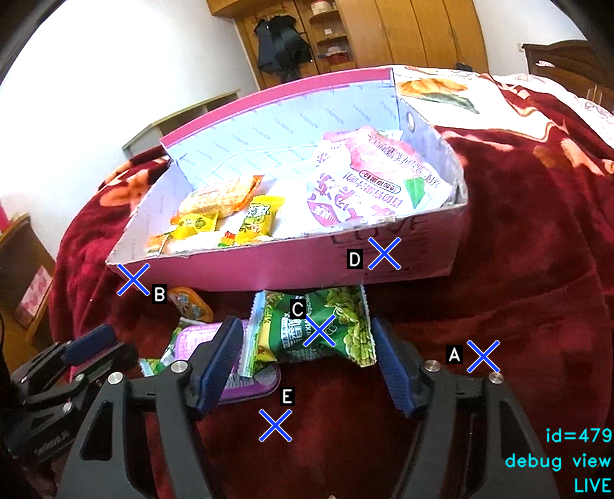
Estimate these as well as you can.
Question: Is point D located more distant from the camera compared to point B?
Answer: no

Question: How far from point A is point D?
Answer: 7.2 centimetres

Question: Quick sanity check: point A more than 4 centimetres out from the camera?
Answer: yes

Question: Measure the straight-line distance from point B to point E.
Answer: 17.2 centimetres

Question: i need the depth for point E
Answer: 9.8 centimetres

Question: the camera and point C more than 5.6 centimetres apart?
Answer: yes

